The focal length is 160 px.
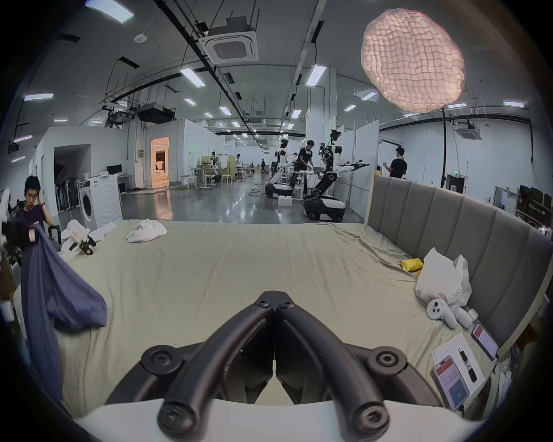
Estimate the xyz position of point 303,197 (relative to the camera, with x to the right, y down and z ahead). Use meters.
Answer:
(0.658, -0.584, 3.970)

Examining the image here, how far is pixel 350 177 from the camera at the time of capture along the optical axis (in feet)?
10.70

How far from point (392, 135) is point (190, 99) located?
9.28m

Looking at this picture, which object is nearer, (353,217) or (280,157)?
(353,217)

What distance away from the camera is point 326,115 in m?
4.95

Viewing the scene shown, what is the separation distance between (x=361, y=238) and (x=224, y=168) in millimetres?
6537

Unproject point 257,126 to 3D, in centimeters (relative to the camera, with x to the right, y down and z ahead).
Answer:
(-86.9, -424.7, 651.3)

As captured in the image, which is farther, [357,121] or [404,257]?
[357,121]

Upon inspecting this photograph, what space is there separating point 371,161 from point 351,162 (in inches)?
32.17

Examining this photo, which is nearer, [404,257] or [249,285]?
[249,285]

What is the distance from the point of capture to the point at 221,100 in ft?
17.74

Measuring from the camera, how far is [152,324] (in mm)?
268

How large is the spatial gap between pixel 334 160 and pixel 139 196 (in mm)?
6199

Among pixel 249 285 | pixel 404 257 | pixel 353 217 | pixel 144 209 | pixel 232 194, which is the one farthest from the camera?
pixel 232 194

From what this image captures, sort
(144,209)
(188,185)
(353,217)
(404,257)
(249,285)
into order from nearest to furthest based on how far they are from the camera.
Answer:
(249,285)
(404,257)
(353,217)
(144,209)
(188,185)

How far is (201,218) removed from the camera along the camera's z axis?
271.6 centimetres

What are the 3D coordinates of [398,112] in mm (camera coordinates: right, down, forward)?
(5252, -4702, 4666)

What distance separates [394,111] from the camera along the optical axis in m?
4.82

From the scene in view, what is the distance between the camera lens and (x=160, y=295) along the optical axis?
366mm

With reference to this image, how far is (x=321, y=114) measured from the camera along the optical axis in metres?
4.96

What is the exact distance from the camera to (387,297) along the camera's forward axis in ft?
1.32

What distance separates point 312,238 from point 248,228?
1.183 feet

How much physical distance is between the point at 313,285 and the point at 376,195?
0.78 metres
